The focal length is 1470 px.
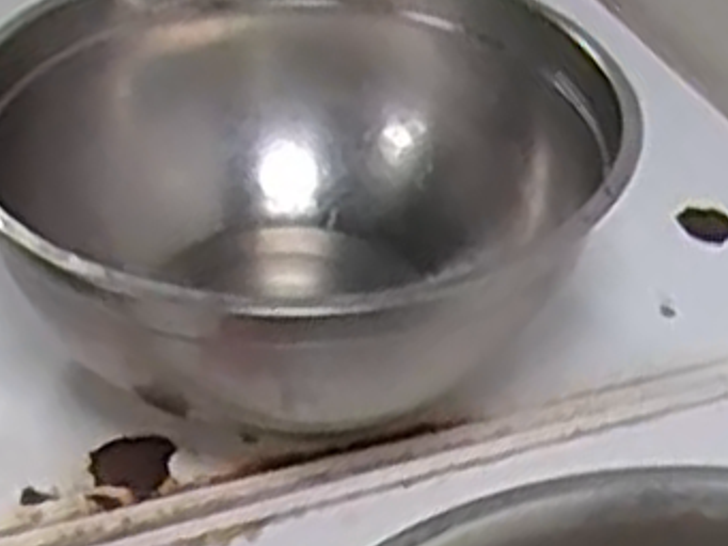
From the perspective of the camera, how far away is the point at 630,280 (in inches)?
34.06

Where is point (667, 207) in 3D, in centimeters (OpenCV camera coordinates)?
(19.0, -4.1, 93.4)

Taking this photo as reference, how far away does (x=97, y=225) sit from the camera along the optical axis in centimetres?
82.5

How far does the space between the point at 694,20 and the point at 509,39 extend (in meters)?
0.602

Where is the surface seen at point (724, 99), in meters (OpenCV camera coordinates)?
(0.306, -0.148, 1.266)

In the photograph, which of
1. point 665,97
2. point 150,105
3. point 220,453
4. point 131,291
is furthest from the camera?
point 665,97

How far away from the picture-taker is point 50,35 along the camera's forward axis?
2.697 ft

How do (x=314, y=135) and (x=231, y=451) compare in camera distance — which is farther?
(x=314, y=135)

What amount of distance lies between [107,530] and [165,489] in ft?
0.126

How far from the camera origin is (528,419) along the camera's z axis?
0.765 m

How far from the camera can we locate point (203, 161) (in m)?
0.845

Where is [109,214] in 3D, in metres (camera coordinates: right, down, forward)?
(-0.144, -0.033, 0.825)

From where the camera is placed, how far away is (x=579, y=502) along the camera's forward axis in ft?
1.701

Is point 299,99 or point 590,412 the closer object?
point 590,412

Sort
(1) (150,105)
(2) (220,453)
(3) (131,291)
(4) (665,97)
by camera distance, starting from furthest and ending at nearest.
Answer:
1. (4) (665,97)
2. (1) (150,105)
3. (2) (220,453)
4. (3) (131,291)

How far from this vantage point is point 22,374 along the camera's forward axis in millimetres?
762

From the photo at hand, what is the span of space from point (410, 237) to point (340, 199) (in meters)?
0.048

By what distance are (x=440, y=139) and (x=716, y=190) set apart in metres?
0.207

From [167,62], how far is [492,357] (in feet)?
0.837

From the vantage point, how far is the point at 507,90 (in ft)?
2.686

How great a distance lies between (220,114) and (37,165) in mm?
112

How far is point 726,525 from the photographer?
0.543m

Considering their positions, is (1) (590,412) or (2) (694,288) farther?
(2) (694,288)
